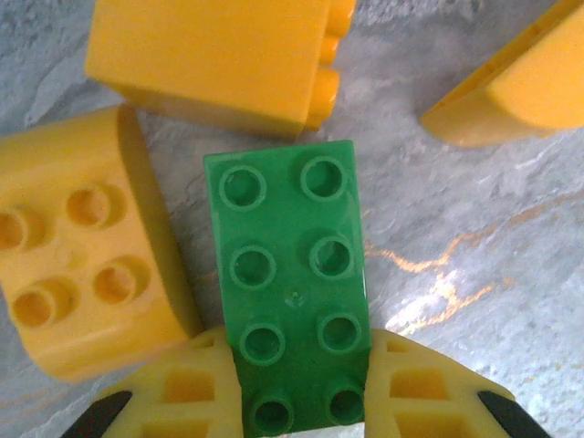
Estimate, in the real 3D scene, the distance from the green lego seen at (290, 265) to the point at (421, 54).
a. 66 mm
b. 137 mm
a.
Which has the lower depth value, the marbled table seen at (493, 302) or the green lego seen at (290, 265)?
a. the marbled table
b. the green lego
b.
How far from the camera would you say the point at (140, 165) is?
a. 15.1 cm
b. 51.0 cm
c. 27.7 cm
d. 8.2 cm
d.
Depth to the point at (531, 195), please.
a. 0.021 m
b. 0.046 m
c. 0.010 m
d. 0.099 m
d.
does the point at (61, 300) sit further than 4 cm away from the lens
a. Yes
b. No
a.
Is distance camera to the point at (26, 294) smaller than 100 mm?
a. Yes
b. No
a.
